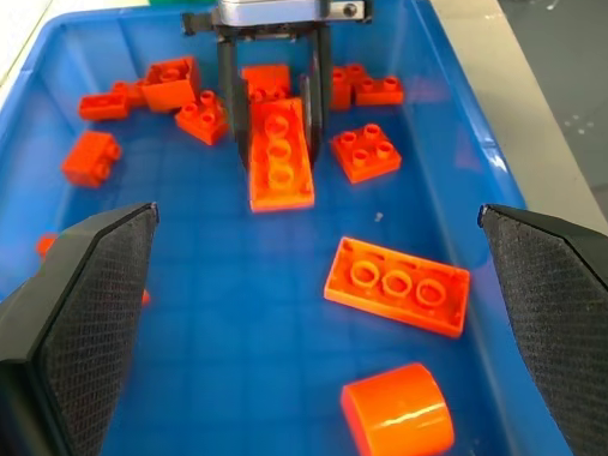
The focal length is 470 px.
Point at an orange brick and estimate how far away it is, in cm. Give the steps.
Location: (384, 282)
Opposite edges: (333, 267), (465, 305)
Size in the image = √((465 - 333)² + (305 - 267)²) = 137 px
True size ≈ 5.9 cm
Depth = focal length · true size / size in the image = 470 · 5.9 / 137 = 20.2 cm
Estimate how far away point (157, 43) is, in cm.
29.4
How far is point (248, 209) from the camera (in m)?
0.249
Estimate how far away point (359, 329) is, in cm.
20.7
